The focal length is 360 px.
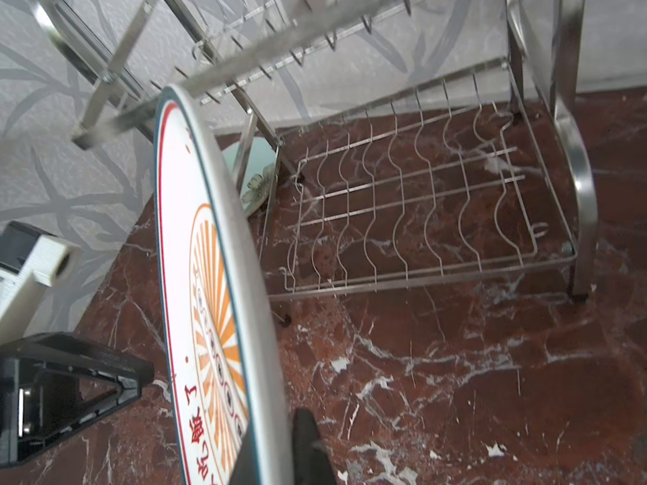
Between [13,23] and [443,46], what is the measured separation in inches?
29.51

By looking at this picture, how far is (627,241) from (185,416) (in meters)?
0.415

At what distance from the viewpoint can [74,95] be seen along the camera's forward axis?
2.248ft

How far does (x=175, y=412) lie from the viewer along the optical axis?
8.22 inches

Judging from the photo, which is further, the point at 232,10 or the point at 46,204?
the point at 46,204

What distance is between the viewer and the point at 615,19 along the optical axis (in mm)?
435

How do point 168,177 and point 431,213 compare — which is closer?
point 168,177

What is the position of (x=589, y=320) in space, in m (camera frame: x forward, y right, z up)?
(0.364, 0.234, -0.064)

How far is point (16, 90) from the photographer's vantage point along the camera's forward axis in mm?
597

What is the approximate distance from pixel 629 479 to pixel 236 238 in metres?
0.373

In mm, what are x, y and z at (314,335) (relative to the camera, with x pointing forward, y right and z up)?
(461, -14, -107)

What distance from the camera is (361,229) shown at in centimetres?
50.8

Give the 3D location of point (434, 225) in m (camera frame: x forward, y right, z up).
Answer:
(0.467, 0.132, 0.021)

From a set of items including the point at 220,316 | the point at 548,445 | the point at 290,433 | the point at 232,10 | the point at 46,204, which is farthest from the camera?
the point at 46,204

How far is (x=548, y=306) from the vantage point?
38.2 centimetres

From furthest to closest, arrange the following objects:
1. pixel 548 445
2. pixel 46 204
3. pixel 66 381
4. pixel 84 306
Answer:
pixel 84 306, pixel 46 204, pixel 548 445, pixel 66 381

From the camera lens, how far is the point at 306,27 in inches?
6.35

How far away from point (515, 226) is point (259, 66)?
1.157ft

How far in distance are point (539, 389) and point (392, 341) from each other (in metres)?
0.133

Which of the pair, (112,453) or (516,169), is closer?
(516,169)

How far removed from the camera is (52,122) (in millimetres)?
655

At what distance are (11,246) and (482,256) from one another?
43.9 centimetres

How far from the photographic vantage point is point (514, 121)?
49.3 cm
